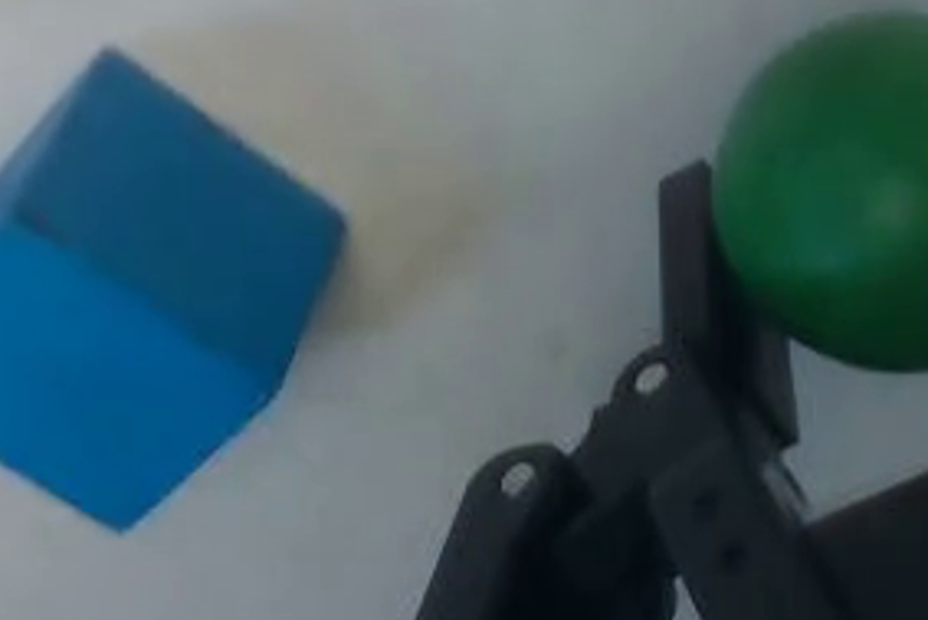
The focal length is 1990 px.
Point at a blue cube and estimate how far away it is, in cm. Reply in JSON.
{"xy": [109, 316], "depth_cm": 30.6}
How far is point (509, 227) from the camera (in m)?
0.349
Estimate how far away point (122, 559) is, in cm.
41.8
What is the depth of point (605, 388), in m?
0.373
